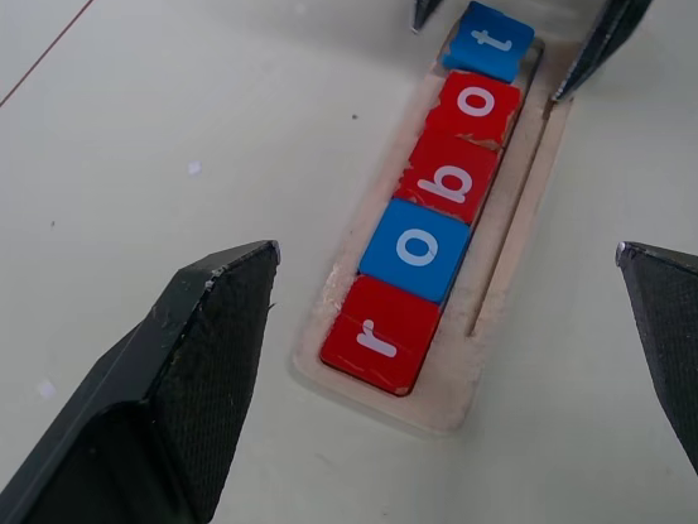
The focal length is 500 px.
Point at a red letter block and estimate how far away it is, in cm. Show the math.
Pixel: (475, 110)
Edge pixels: (440, 97), (512, 121)
Apparent span = √((512 - 440)² + (121 - 97)²) = 76 px
Actual span ≈ 3.0 cm
Distance from the camera = focal length · actual span / apparent span = 500 · 3.0 / 76 = 19.7 cm
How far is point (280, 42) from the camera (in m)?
0.228
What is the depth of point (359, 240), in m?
0.184
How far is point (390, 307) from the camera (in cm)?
16.9
